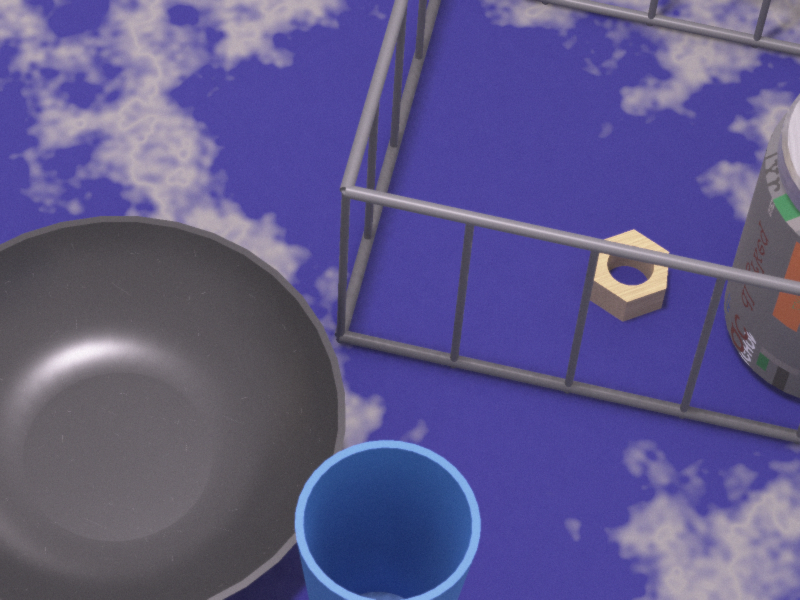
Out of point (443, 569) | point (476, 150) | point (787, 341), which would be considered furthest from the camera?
point (476, 150)

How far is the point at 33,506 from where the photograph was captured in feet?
3.371

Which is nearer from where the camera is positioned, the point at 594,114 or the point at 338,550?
the point at 338,550

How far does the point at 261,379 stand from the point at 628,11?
10.25 inches

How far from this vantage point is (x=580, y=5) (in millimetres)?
1168

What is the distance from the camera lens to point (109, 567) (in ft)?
3.328

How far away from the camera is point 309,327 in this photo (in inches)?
40.77

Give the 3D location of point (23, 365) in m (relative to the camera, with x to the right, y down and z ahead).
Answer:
(-0.158, 0.027, 1.057)

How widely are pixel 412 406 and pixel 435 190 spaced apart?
11.0 centimetres

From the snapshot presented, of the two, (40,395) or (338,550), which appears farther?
(40,395)

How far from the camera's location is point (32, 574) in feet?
3.289

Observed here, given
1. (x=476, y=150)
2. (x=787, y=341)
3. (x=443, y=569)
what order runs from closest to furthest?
1. (x=443, y=569)
2. (x=787, y=341)
3. (x=476, y=150)

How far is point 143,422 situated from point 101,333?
0.147 ft

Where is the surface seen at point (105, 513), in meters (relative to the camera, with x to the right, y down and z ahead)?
(-0.120, 0.087, 1.027)

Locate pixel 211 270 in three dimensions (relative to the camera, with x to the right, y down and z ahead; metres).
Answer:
(-0.079, -0.012, 1.059)

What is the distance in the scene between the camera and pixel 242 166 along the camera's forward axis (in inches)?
44.15

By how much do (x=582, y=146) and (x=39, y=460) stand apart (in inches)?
11.18

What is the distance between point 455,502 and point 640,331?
186mm

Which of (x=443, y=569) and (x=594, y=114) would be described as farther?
(x=594, y=114)

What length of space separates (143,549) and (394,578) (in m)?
0.103

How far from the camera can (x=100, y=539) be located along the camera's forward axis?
3.351ft

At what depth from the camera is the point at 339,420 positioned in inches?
39.80

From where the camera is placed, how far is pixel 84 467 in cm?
103.8
